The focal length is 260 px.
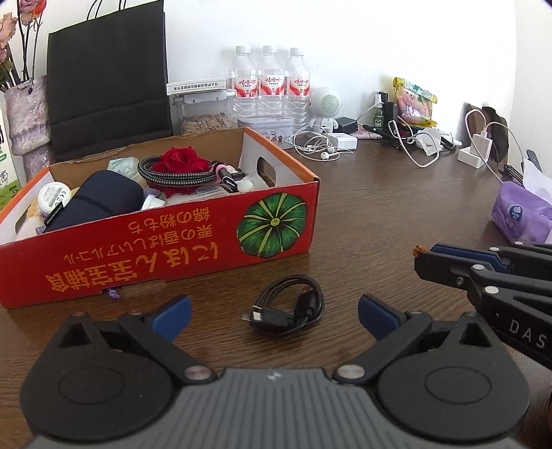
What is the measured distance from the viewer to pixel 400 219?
29.9 cm

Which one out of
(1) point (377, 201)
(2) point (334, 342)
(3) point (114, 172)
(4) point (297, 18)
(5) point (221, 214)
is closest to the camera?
(2) point (334, 342)

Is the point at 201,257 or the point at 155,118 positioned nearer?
the point at 201,257

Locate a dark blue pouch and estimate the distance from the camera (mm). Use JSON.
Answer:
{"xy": [98, 201], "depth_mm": 210}

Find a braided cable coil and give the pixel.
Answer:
[172,176]

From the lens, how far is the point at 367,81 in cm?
63.5

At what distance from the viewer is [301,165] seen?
22.7cm

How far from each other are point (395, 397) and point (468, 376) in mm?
23

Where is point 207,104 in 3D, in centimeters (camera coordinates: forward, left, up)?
(44.4, 12.9, 22.7)

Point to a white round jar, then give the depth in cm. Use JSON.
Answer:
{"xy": [54, 196], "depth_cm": 19.6}

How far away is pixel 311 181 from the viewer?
209mm

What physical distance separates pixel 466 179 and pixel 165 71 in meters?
0.643

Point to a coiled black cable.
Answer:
[289,308]

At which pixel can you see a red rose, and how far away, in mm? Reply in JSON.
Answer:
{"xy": [181, 159], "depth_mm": 240}

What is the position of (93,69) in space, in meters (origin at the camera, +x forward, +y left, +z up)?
(0.331, 0.334, 0.288)

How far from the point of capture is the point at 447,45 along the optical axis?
0.634 metres

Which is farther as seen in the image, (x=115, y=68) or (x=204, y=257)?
(x=115, y=68)

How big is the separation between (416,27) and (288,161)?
2.614ft

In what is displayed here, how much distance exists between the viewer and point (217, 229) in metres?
0.189

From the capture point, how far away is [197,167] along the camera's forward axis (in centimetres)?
23.8

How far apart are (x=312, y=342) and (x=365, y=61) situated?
730 mm

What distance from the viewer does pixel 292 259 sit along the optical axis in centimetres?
23.1
